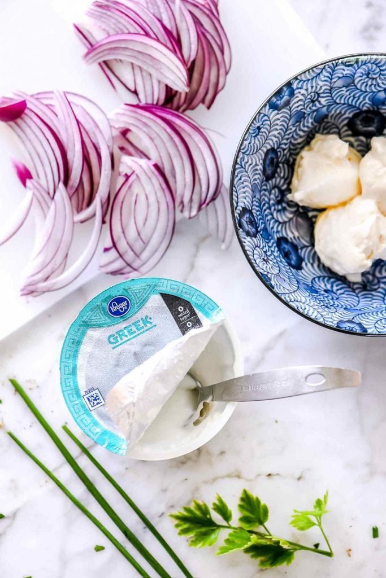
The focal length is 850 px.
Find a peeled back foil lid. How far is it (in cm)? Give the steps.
Location: (124, 345)
Edges: (69, 409), (178, 283)
Apparent size = sqrt((178 - 69)^2 + (409 - 283)^2) = 167 px
Real size: about 8.7 cm
Distance from the camera = focal length * real size / apparent size = 850 * 8.7 / 167 = 44.3 cm
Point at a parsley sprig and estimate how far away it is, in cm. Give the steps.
Location: (248, 529)
Edges: (170, 516), (326, 537)
Apparent size = sqrt((326 - 170)^2 + (537 - 516)^2) = 157 px
Real size: about 8.5 cm
Distance from the camera = focal length * real size / apparent size = 850 * 8.5 / 157 = 46.0 cm
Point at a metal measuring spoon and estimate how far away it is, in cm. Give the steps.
Location: (274, 385)
Edges: (197, 398), (359, 372)
Apparent size = sqrt((359 - 197)^2 + (398 - 372)^2) = 164 px
Real size: about 7.7 cm
Distance from the camera = focal length * real size / apparent size = 850 * 7.7 / 164 = 39.9 cm
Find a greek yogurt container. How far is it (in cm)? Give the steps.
Location: (147, 367)
Edges: (114, 452), (182, 283)
Apparent size = sqrt((182 - 114)^2 + (452 - 283)^2) = 182 px
Real size: about 9.6 cm
Distance from the camera = focal length * real size / apparent size = 850 * 9.6 / 182 = 44.8 cm
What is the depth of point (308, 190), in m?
0.452
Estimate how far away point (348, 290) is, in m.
0.470
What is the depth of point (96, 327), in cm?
44.1
